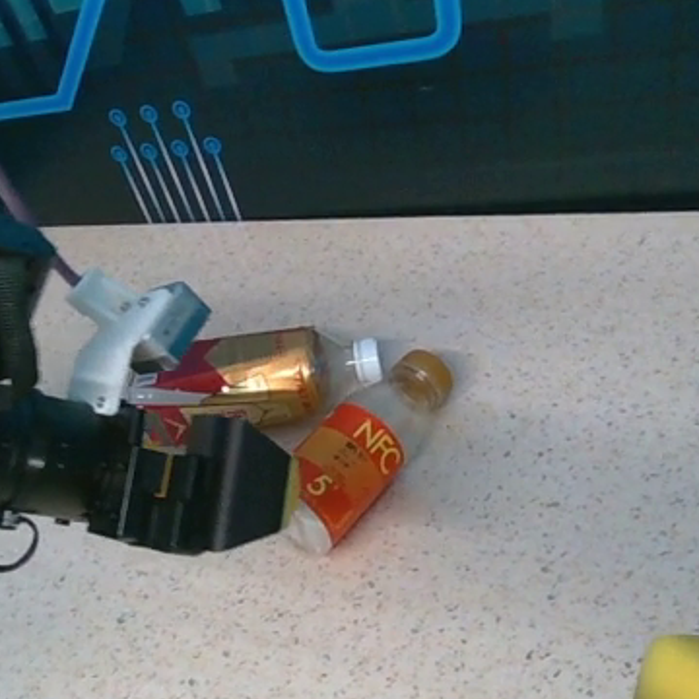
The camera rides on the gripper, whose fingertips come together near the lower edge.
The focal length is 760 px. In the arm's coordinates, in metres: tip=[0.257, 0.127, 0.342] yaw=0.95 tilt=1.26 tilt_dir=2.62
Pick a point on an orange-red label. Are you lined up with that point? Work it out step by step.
Orange-red label: pixel (352, 466)
Going straight down, the gripper lands: below the picture
Error right in the picture ≈ -0.025 m
Error up in the picture ≈ 0.254 m
Picture right, in the arm's axes = (cos(yaw), sin(yaw)) = (cos(0.95), sin(0.95)) = (0.582, 0.813)
Picture up, in the arm's axes = (-sin(yaw), cos(yaw)) = (-0.813, 0.582)
Move = error right × picture right + error up × picture up = -0.025 × (0.582, 0.813) + 0.254 × (-0.813, 0.582) = (-0.221, 0.128) m
New position = tip + move = (0.257, 0.127) + (-0.221, 0.128) = (0.036, 0.255) m
Length of the move = √((-0.221)² + 0.128²) = 0.255 m
Lined up (within 0.02 m)? 0.255 ≥ 0.02, so no
